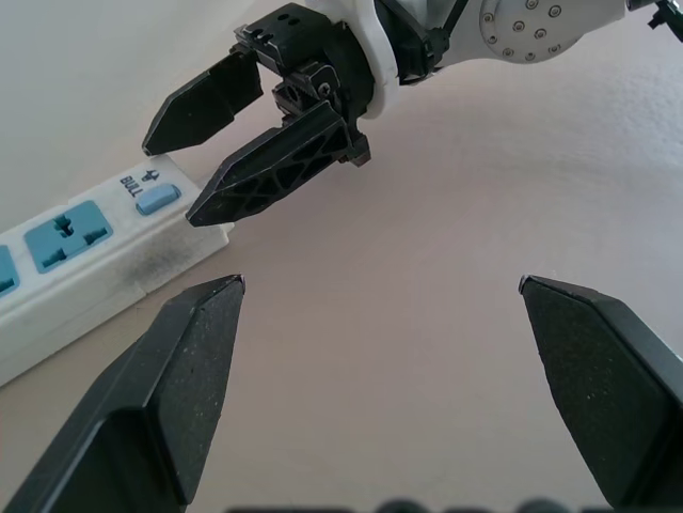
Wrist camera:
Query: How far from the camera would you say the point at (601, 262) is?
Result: 20.2 centimetres.
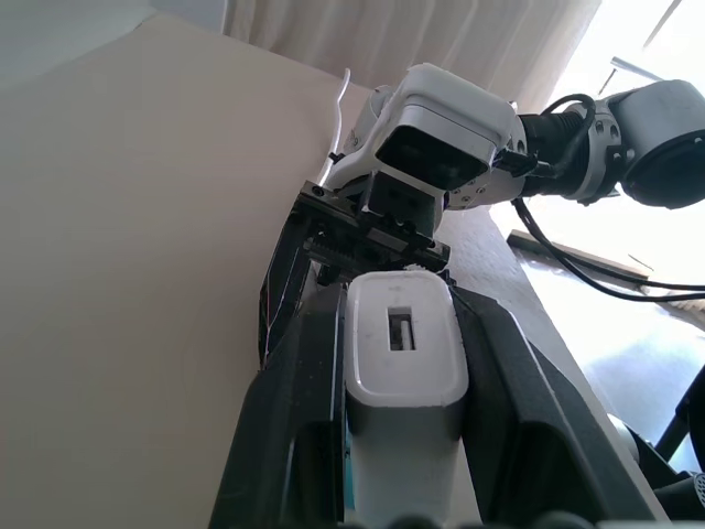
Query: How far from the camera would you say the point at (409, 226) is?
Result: 19.7 centimetres.
